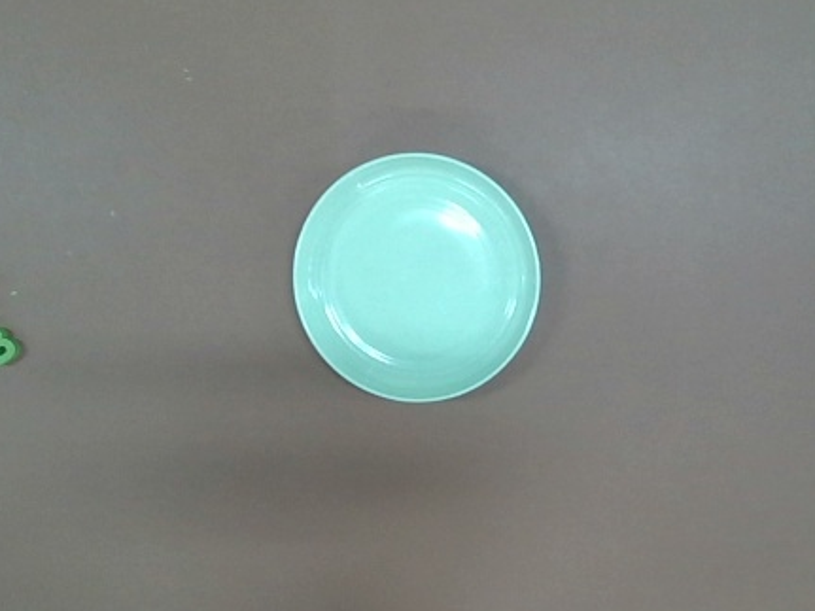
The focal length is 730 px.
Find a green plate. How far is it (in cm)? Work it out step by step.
Position in the image: (415, 271)
Endpoints: (328, 189), (503, 364)
Size in the image = √((503 - 328)² + (364 - 189)²) = 247 px
Physical size ≈ 19.7 cm
Depth = focal length × physical size / size in the image = 730 × 19.7 / 247 = 58.2 cm
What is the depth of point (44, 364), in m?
0.630
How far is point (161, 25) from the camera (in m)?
0.578
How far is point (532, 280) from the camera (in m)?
0.586
